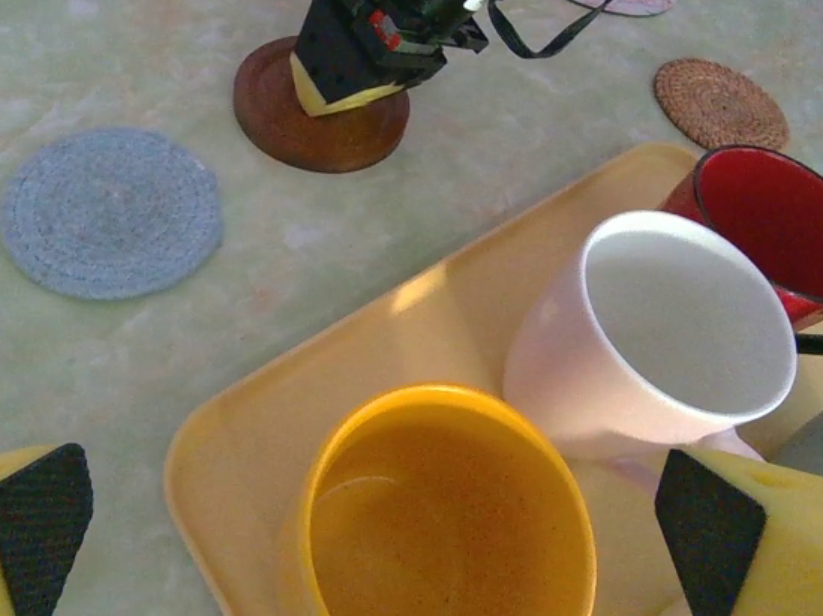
Because of the brown coaster @ x=275, y=122, which side of the frame is the safe lane, left or right?
[A] left
[B] right
B
Should a rope on the grey coaster @ x=110, y=209 be pulled rightwards to centre it in the frame?
[A] yes
[B] no
A
Hand placement for shoving the white cup @ x=664, y=331 toward the gripper: right or left side of it, from the camera's view?
[A] left
[B] right
B
